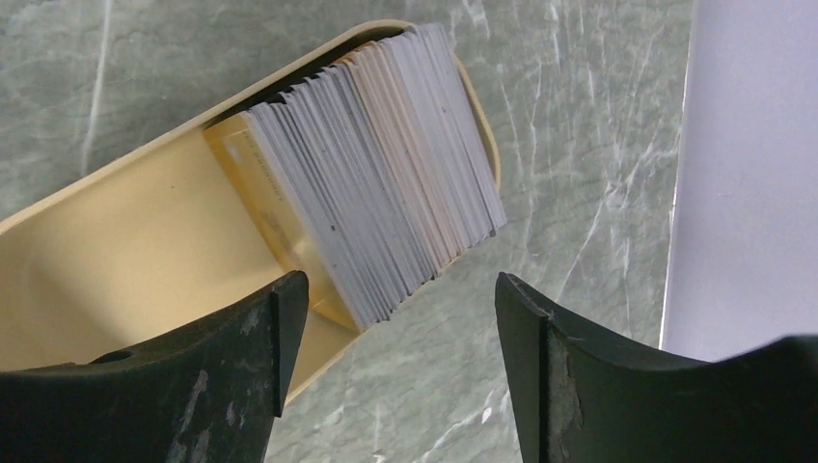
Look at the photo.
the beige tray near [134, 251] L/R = left
